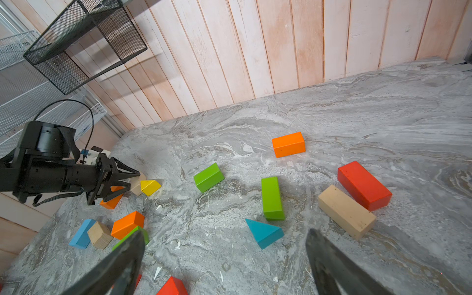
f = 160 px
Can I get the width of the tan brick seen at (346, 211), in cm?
Probably around 3.7 cm.
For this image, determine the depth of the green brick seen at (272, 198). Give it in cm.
I'd estimate 26.9 cm.
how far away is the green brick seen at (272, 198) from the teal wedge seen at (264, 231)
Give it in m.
The distance is about 0.052 m.
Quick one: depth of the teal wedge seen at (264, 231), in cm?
Around 23.9 cm.
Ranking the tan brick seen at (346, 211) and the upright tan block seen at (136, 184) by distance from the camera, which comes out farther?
I'd go with the upright tan block.
